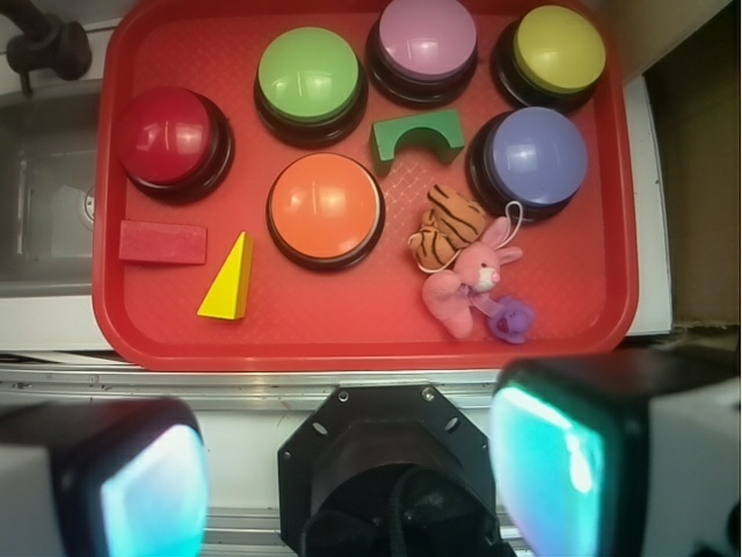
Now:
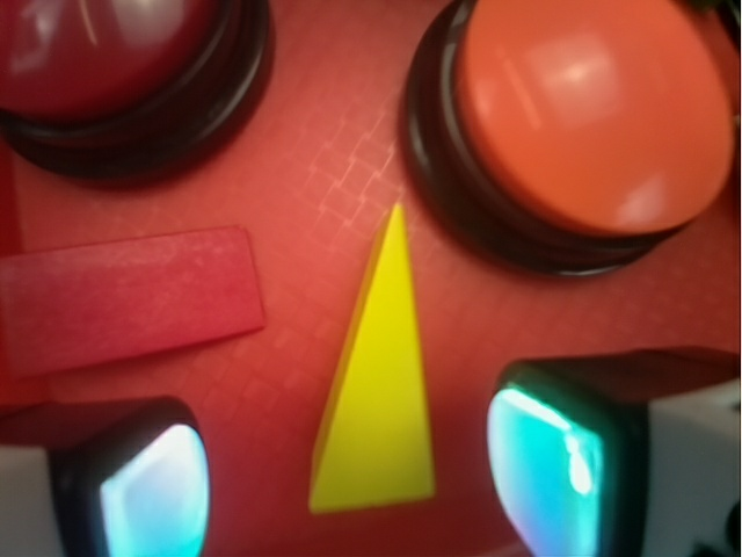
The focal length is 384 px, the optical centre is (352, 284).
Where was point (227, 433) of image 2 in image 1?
[183, 298]
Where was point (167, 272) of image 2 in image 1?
[175, 237]
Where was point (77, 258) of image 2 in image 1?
[147, 225]
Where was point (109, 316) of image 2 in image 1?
[153, 247]
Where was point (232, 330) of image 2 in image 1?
[192, 261]
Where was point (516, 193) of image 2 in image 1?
[281, 235]
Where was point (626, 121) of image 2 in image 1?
[321, 219]
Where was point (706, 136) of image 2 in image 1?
[355, 228]
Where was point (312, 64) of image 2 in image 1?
[245, 172]
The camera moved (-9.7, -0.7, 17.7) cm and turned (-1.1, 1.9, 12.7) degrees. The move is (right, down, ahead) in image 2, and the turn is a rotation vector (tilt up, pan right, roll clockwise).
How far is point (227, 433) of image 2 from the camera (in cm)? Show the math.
In image 1: (183, 298)
Lens distortion: small
With the camera's turn undone = (183, 298) rotated by (1.1, -1.9, -12.7) degrees = (174, 330)
Parallax in y = 330 - 433 = -103 px
Pixels from centre = 330 - 284 = 46 px
Depth = (focal length * move down - pixels from centre * move ahead) / parallax = (384 * (-0.7) - 46 * 17.7) / (-103) = (-268.8 - 814.2) / (-103) = -1083 / (-103) = 10.5 cm
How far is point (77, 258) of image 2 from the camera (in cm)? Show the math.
In image 1: (147, 225)
Lens distortion: too large to triangulate
Estimated depth: about 8.7 cm
